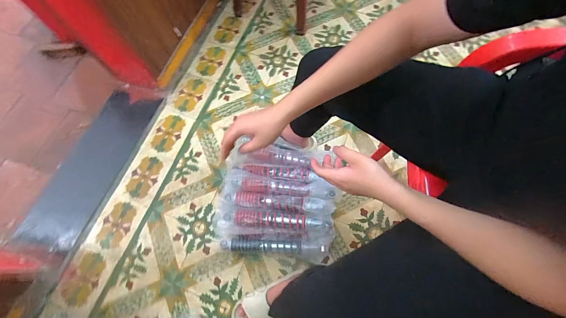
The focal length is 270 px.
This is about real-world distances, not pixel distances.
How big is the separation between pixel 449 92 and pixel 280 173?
56.6 centimetres

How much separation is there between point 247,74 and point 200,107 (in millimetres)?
258

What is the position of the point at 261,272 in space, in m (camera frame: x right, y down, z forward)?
(-0.072, 0.384, 0.908)

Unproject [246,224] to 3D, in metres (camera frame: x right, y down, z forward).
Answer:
(-0.121, 0.217, 0.892)

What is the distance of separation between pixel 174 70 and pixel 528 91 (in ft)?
3.997

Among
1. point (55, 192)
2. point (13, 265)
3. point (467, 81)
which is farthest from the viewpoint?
point (55, 192)

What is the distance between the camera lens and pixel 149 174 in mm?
1061

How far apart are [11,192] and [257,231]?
1194 millimetres

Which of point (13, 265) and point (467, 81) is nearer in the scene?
point (467, 81)

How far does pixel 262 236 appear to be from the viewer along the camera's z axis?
0.904m

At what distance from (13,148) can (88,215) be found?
64.9cm

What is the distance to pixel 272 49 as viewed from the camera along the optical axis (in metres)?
1.246

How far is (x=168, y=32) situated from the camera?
108.9cm

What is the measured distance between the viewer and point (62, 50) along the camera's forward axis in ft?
4.590

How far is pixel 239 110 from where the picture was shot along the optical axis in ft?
3.754

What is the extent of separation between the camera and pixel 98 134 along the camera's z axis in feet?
3.711

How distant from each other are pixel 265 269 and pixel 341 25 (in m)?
1.117

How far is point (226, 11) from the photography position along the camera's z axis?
1.329 m

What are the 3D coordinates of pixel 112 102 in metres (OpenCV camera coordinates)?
(-0.731, -0.241, 1.151)

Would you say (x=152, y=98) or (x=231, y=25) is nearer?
(x=152, y=98)

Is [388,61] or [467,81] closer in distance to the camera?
[388,61]

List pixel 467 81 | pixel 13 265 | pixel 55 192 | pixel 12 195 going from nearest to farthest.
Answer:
1. pixel 467 81
2. pixel 13 265
3. pixel 55 192
4. pixel 12 195

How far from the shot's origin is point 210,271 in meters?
0.922
